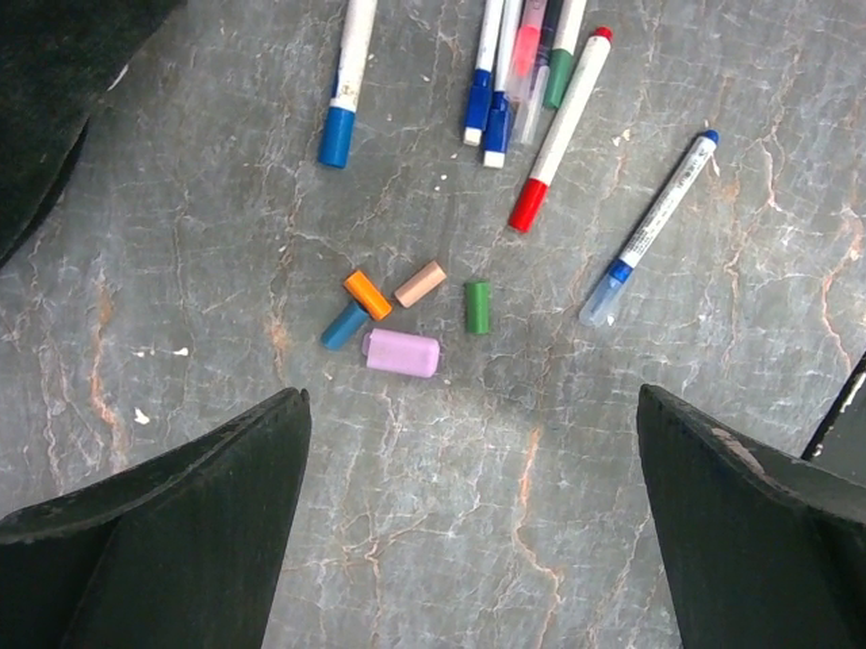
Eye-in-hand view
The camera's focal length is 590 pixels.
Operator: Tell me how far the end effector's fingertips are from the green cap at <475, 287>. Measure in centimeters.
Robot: 19.5 centimetres
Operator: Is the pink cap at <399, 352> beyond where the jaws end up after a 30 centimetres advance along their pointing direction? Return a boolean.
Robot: False
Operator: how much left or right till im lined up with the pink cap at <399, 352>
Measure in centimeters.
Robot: Left: 4.2 centimetres
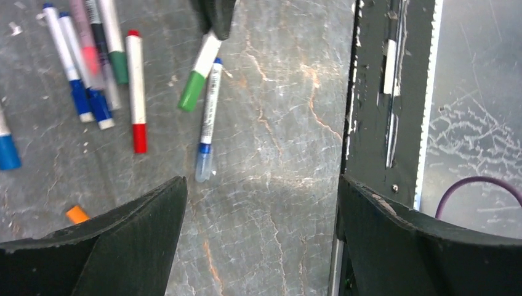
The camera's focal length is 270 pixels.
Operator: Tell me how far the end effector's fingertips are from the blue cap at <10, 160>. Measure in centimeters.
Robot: 24.9 centimetres
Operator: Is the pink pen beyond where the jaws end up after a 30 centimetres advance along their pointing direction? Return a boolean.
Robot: False
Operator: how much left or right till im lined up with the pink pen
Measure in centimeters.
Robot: Left: 17.1 centimetres
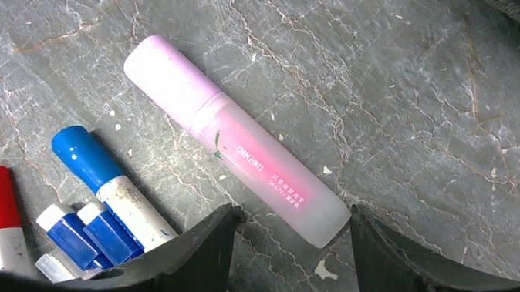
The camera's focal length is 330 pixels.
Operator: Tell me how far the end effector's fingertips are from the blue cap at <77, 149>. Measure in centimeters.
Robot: 9.6 centimetres
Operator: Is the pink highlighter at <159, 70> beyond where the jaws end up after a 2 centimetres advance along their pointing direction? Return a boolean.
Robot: True
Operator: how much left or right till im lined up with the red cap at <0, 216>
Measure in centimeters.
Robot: Left: 12.7 centimetres
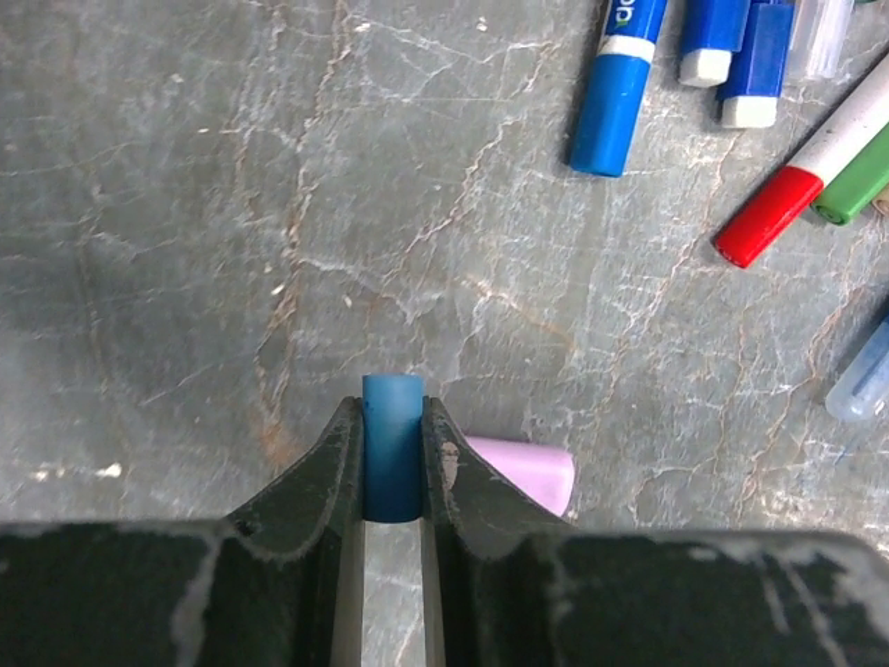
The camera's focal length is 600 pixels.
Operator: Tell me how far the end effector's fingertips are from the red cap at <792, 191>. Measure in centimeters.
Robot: 13.1 centimetres
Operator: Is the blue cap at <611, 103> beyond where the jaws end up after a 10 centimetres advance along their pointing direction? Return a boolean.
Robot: False
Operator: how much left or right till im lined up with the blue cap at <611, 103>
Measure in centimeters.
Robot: Right: 5.9 centimetres
